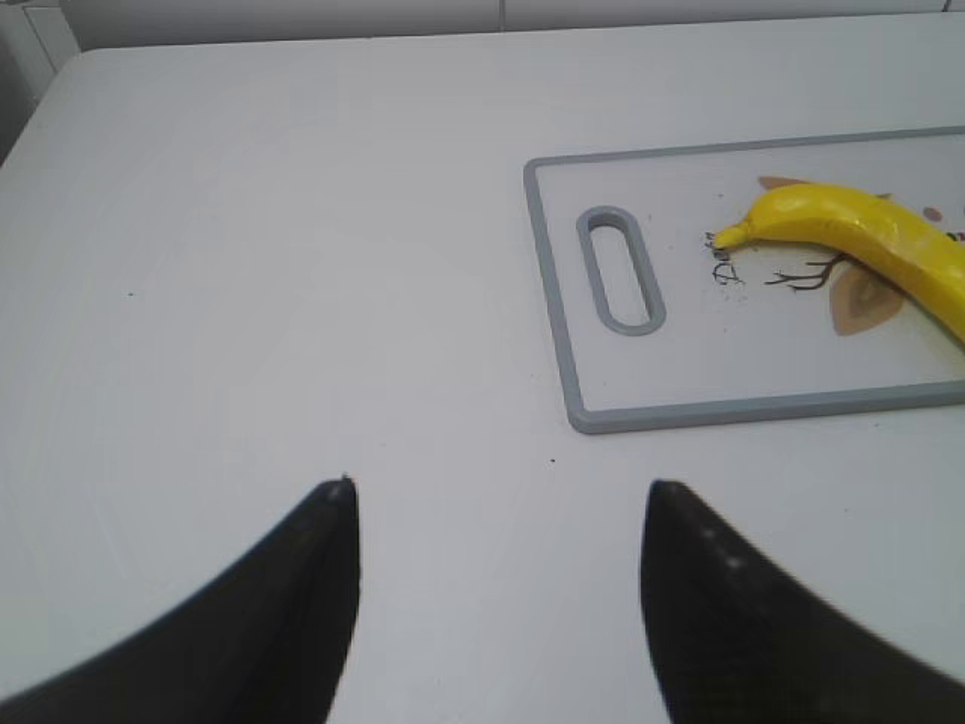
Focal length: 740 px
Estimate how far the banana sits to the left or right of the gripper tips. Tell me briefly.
Just about 21.6 cm right.
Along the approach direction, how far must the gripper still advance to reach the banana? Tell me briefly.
It's 33.1 cm.
